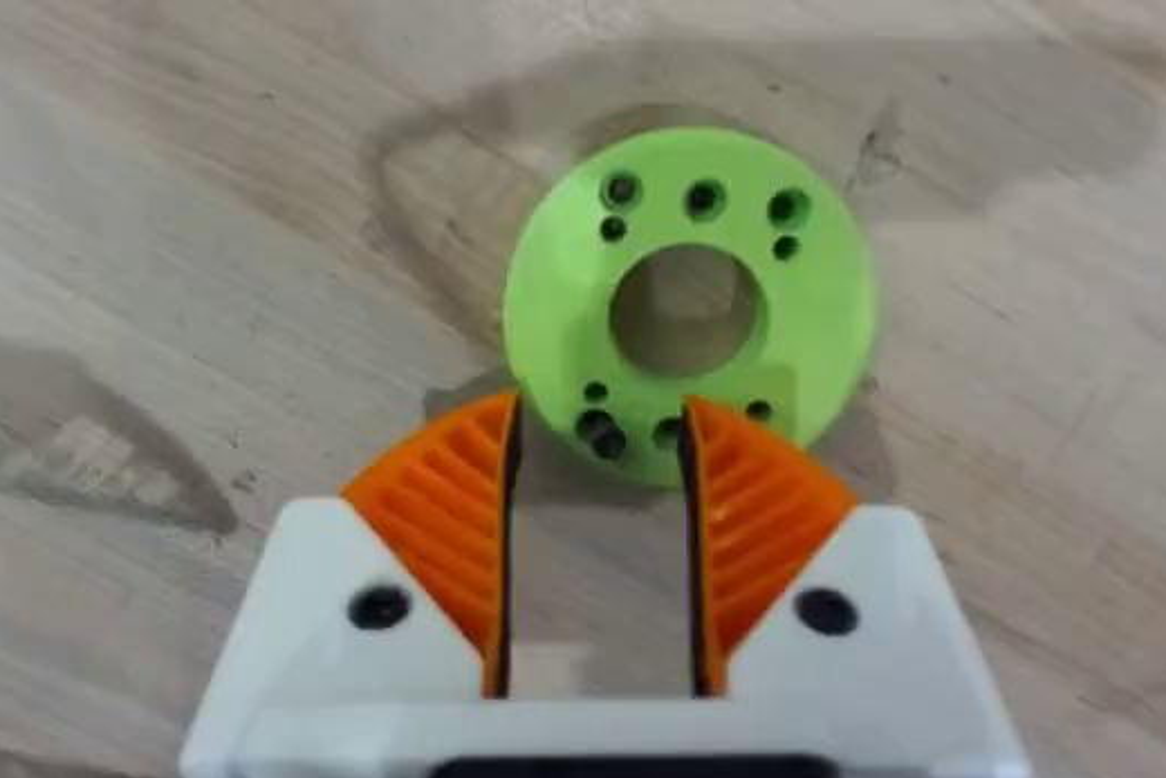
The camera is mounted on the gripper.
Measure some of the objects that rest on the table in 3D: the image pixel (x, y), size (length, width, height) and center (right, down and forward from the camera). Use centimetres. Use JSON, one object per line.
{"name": "green plastic ring", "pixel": [806, 355], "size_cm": [8.5, 7.9, 2.1], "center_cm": [2.4, -2.1, 20.1]}

